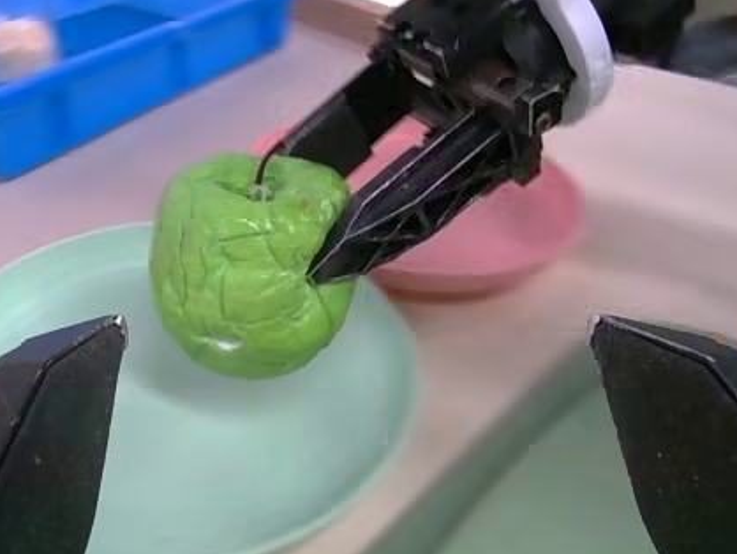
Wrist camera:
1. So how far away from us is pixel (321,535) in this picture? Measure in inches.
approximately 8.9 in
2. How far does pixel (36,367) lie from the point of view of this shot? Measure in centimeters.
approximately 7.2 cm
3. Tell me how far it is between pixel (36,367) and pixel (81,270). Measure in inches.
approximately 10.2 in
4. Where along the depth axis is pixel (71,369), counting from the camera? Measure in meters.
approximately 0.078 m
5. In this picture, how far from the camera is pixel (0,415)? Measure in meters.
approximately 0.065 m
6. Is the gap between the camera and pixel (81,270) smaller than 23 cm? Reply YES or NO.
NO
